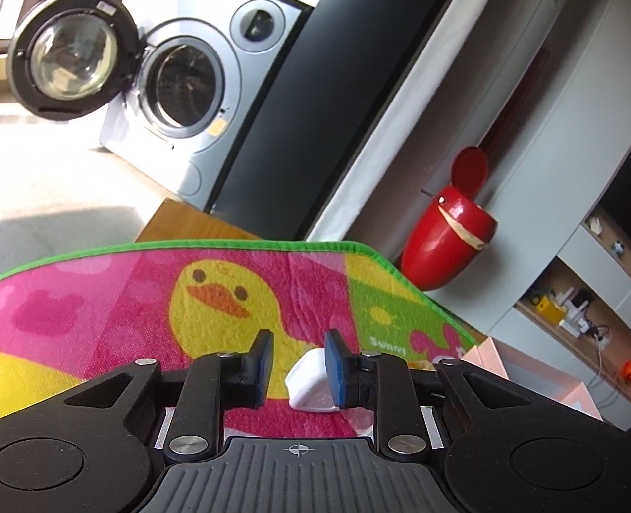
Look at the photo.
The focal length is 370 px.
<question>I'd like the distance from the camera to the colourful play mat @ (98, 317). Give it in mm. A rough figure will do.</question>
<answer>about 193 millimetres</answer>
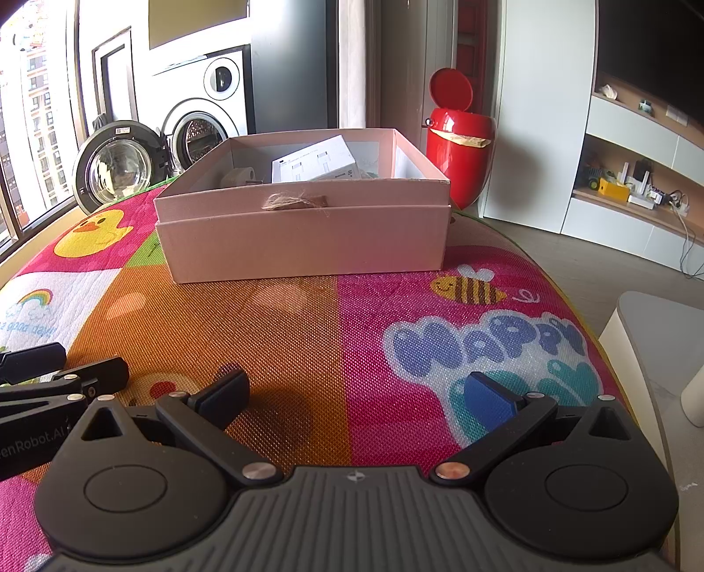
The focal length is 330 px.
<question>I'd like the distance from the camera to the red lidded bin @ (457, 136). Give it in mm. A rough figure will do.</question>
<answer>about 975 millimetres</answer>
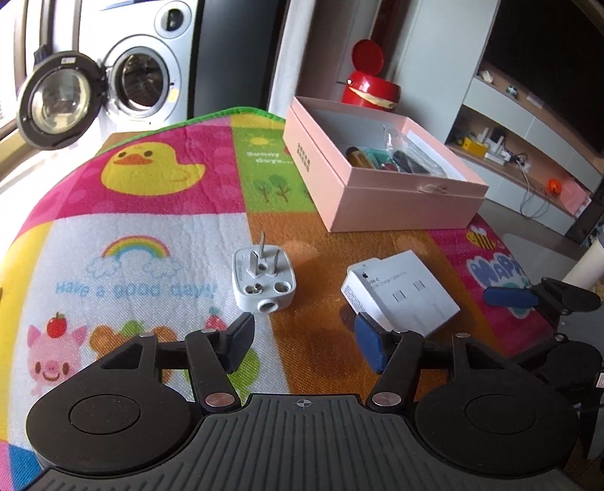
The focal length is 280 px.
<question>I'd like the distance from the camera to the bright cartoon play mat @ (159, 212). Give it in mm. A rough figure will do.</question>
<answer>about 228 millimetres</answer>
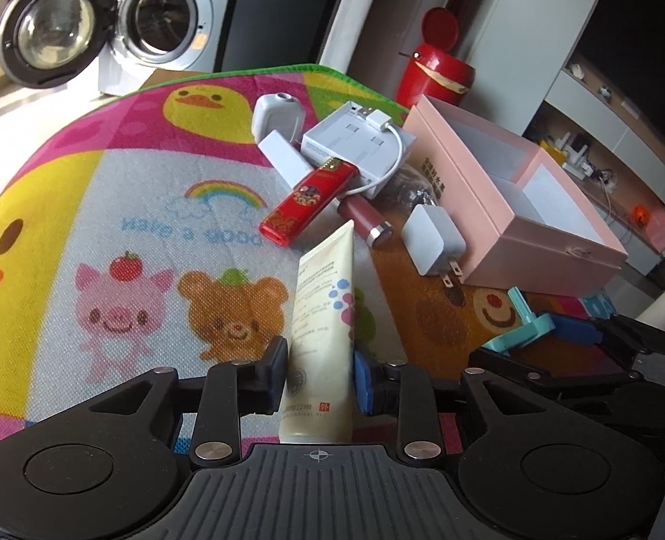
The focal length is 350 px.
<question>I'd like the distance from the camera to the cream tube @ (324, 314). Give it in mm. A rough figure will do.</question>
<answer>about 143 millimetres</answer>
